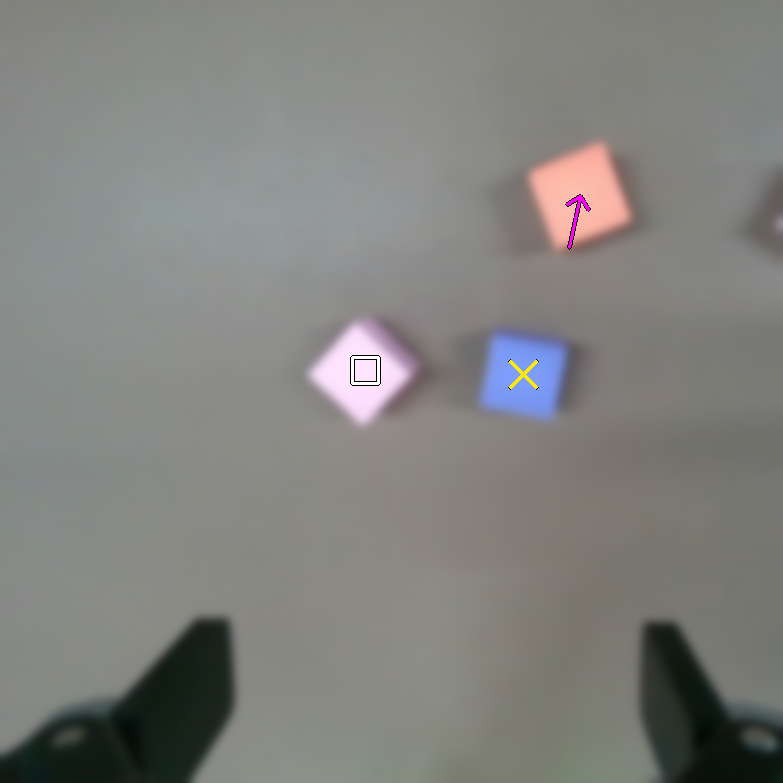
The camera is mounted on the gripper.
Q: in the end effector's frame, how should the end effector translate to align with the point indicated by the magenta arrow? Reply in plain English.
8.6 centimetres to the right and 18.3 centimetres up in the gripper's frame.
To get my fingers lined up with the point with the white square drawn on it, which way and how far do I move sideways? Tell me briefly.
8.3 centimetres to the left, more or less.
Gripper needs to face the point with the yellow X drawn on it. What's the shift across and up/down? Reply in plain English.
4.4 centimetres to the right and 4.7 centimetres up in the gripper's frame.
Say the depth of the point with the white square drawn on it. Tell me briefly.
56.3 centimetres from the camera.
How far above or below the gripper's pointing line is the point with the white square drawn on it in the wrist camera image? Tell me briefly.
Move 5.0 centimetres up.
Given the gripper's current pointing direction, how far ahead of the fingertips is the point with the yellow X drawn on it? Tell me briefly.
Roughly 39.8 centimetres.
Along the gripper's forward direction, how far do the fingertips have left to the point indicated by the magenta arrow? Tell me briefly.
37.9 centimetres.
